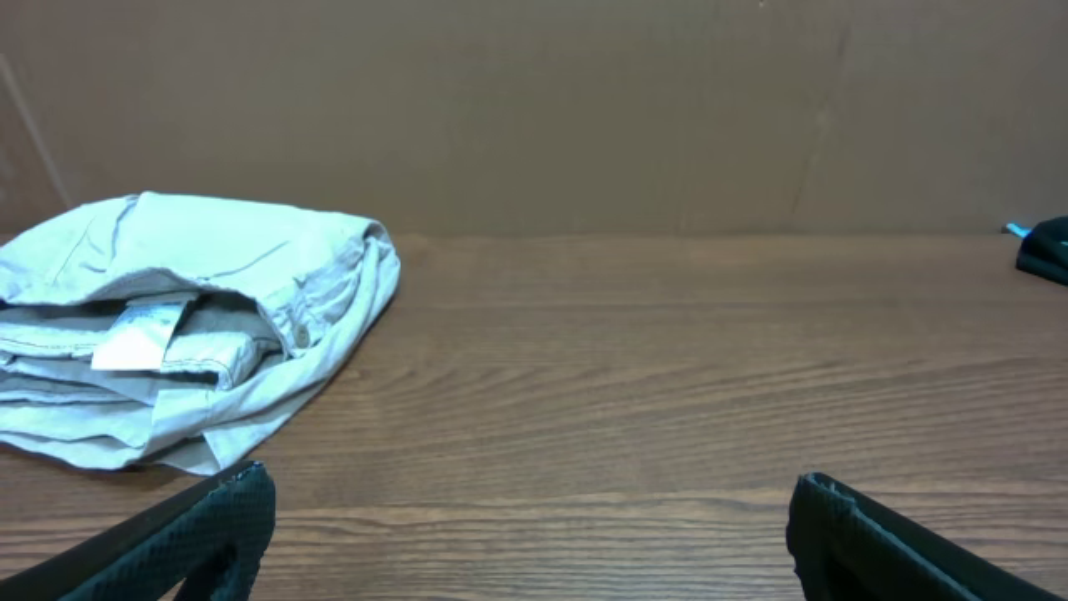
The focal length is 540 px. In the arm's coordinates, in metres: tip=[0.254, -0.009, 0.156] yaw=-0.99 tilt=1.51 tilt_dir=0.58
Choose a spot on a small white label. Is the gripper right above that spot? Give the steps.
Small white label: at (130, 349)
Where the gripper would land: below the image
Gap right in the image ≈ -0.244 m
Gap up in the image ≈ 0.207 m
Image right, in the arm's axes = (cos(yaw), sin(yaw)) = (cos(-0.99), sin(-0.99)) = (0.549, -0.836)
Image up, in the arm's axes = (-sin(yaw), cos(yaw)) = (0.836, 0.549)
Move = gap right × image right + gap up × image up = -0.244 × (0.549, -0.836) + 0.207 × (0.836, 0.549) = (0.039, 0.318) m
Target = tip + move = (0.254, -0.009) + (0.039, 0.318) = (0.293, 0.309) m
Distance to move = √(0.039² + 0.318²) = 0.320 m
Lined up (within 0.02 m)? 0.320 ≥ 0.02, so no
